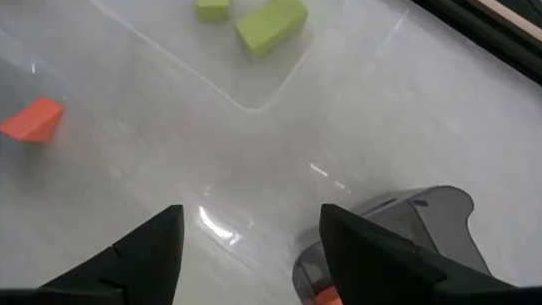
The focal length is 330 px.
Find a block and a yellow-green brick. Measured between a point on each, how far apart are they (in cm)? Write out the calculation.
Block: at (265, 28), depth ≈ 28.7 cm
Yellow-green brick: at (216, 9), depth ≈ 29.9 cm
Gap in the image plane ≈ 4.9 cm
Depth gap = 29.9 − 28.7 = 1.2 cm
Total distance = √(gap in the image plane² + depth gap²) = √(4.9² + 1.2²) = 5.0 cm
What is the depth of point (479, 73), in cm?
30.0
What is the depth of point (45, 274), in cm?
34.0
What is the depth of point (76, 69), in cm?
33.9
